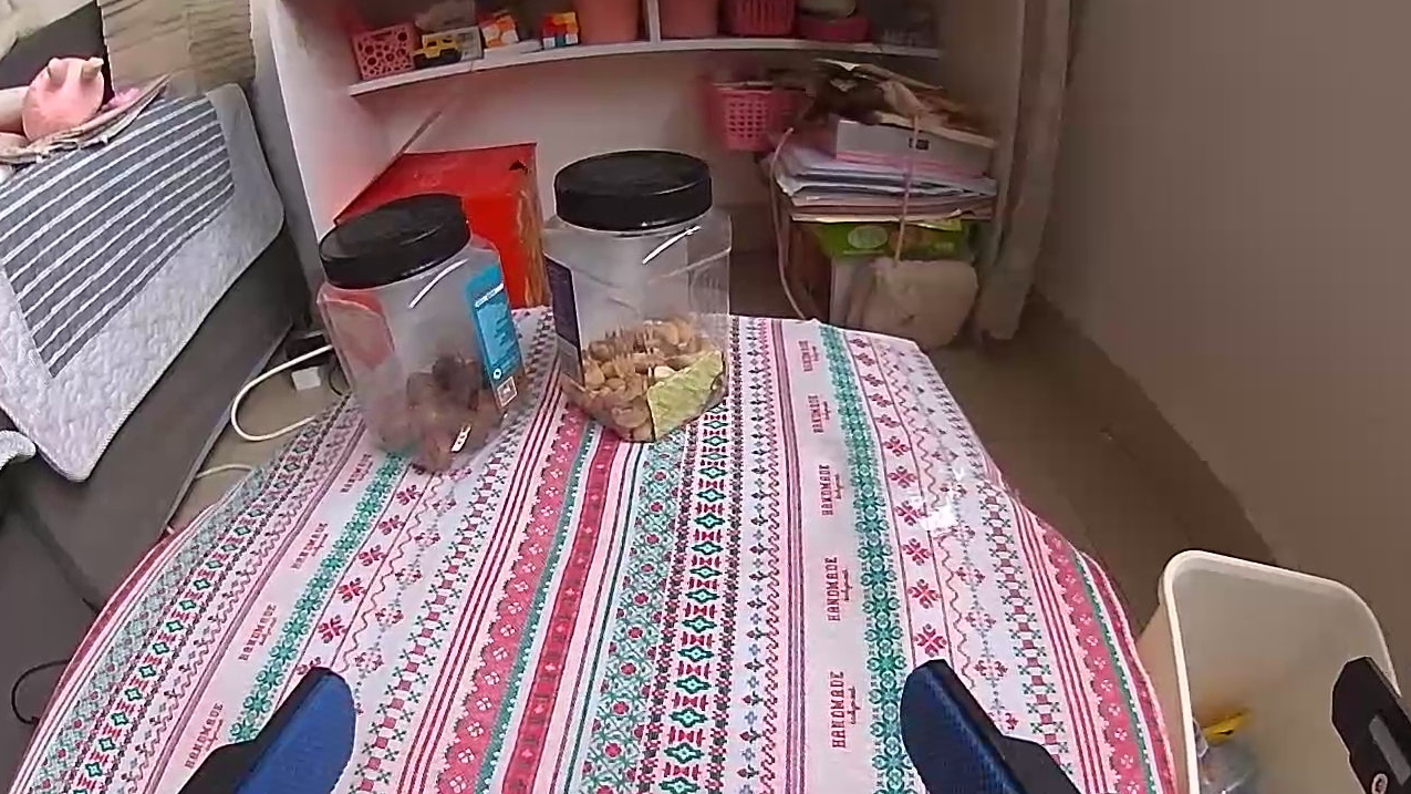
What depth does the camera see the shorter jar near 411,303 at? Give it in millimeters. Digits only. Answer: 359
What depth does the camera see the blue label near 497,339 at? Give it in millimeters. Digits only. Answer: 423
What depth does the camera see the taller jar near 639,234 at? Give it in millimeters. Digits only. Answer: 356
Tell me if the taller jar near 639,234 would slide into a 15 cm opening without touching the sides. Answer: Yes
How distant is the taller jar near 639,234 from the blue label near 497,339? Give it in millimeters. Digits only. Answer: 120
